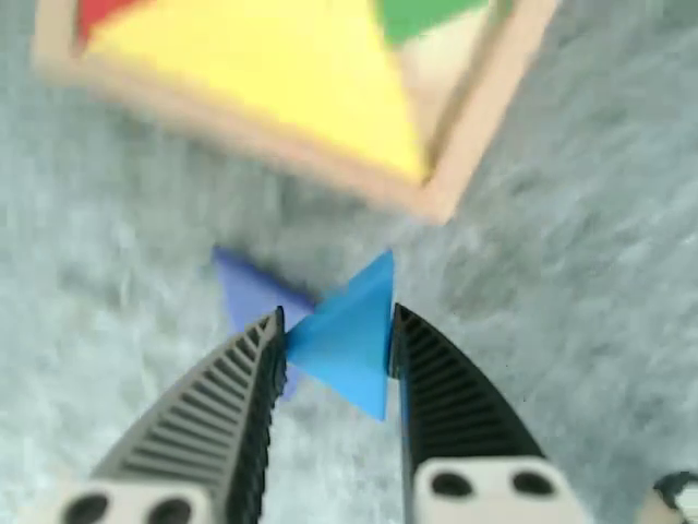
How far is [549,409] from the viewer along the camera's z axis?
0.611 ft

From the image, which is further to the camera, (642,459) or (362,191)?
(642,459)

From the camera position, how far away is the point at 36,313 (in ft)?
0.58

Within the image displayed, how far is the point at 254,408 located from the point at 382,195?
0.242ft

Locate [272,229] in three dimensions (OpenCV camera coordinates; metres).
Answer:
(-0.024, -0.011, 0.160)

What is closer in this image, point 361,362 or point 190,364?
point 361,362

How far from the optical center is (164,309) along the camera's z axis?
0.17m

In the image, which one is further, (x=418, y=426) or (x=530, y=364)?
(x=530, y=364)

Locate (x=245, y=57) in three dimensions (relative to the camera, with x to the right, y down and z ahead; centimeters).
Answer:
(-2.6, -5.4, 12.9)

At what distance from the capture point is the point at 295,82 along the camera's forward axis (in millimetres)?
131

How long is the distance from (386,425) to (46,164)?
0.487 ft

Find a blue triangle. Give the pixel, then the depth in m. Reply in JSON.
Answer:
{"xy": [347, 342], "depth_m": 0.119}

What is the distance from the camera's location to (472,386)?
0.10 meters

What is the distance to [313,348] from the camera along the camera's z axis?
0.12 meters

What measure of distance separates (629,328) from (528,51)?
10.2cm

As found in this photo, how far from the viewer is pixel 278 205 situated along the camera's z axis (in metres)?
0.16

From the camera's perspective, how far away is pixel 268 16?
12.4 centimetres
